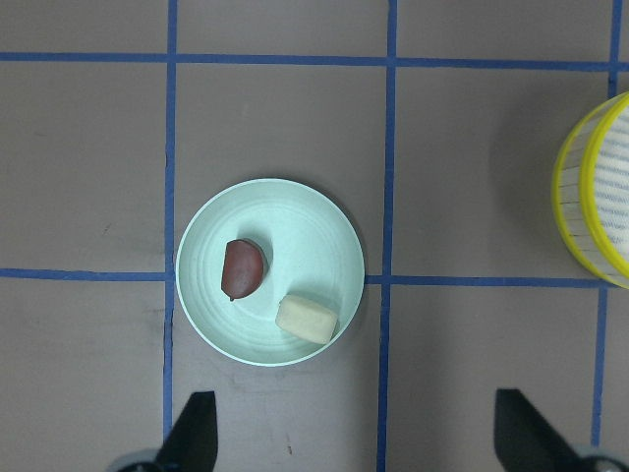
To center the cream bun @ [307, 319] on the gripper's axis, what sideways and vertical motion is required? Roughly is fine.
To center the cream bun @ [307, 319] on the tool axis, the gripper moves 2 centimetres left and 6 centimetres down.
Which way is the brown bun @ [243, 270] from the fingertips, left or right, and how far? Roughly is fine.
The lateral shift required before the jaws line up with the brown bun @ [243, 270] is 9 centimetres left.
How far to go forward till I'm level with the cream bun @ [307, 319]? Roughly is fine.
The axial distance from the jaws to the cream bun @ [307, 319] is 30 centimetres.
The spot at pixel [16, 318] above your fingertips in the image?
Yes.
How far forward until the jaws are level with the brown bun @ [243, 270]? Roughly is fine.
Along the gripper's pointing direction, the brown bun @ [243, 270] lies ahead of the fingertips by 31 centimetres.
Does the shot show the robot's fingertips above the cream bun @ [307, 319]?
No.
